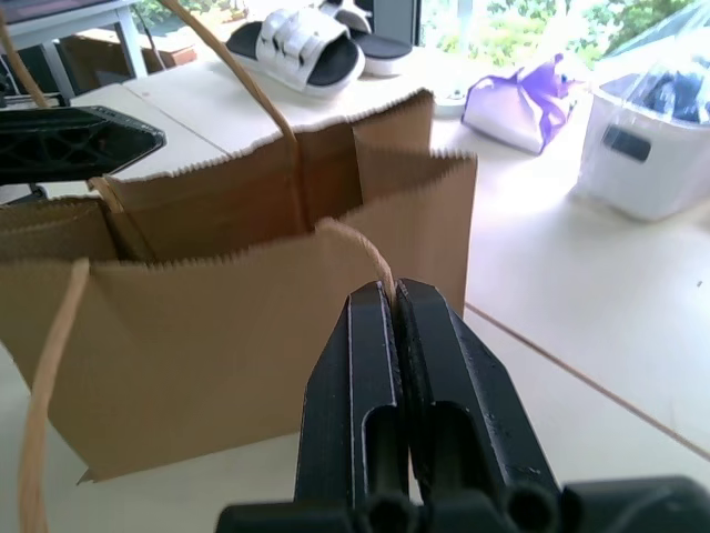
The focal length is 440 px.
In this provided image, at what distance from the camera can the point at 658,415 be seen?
0.789ft

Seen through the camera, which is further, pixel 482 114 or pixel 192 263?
pixel 482 114

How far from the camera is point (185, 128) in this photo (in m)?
0.516

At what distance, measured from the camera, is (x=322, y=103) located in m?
0.546

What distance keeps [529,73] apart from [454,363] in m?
0.452

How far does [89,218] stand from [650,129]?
355 mm

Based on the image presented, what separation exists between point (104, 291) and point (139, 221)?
0.078 m

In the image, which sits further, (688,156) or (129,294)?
(688,156)

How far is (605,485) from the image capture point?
1.97 inches

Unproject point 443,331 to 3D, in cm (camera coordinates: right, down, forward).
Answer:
(1.6, 1.1, 7.3)

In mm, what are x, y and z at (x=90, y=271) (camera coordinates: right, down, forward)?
(-85, 2, 142)

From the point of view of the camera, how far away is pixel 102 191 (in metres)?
0.199

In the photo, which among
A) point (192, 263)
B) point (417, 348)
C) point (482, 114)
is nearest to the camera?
point (417, 348)

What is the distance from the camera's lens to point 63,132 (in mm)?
166

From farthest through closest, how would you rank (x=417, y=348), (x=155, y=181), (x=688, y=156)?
(x=688, y=156) > (x=155, y=181) > (x=417, y=348)

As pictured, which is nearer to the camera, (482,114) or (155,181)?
(155,181)

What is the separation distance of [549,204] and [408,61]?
0.352 meters

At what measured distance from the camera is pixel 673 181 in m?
0.326

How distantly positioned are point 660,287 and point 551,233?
8.5 cm

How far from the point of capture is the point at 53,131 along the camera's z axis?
16.6 cm

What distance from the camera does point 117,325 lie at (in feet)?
0.528

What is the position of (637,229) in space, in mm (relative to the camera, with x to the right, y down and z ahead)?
(235, -30, 355)

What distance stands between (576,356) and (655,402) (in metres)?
0.046
